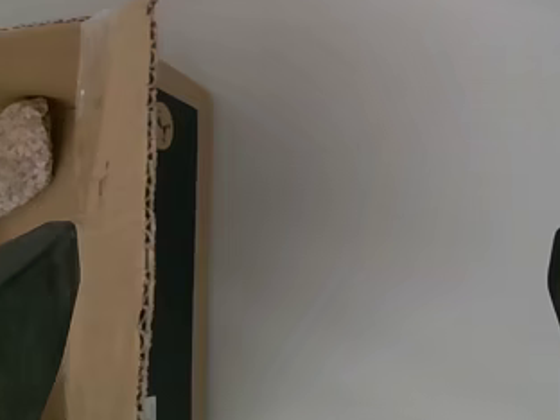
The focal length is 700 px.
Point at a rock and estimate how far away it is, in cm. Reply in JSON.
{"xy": [4, 169], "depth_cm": 36.5}
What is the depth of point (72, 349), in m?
0.24
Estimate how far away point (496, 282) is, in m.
0.29
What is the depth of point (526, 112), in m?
0.30
